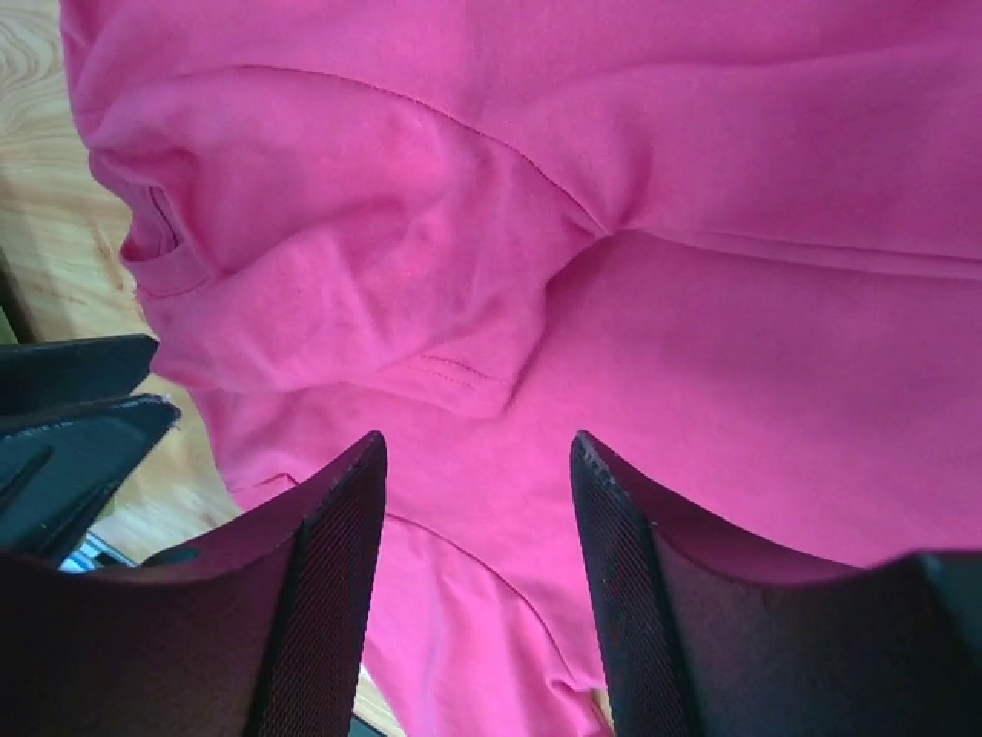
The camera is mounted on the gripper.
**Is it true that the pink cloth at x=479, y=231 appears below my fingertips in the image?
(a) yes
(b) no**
(b) no

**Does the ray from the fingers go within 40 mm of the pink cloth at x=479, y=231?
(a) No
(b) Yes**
(b) Yes

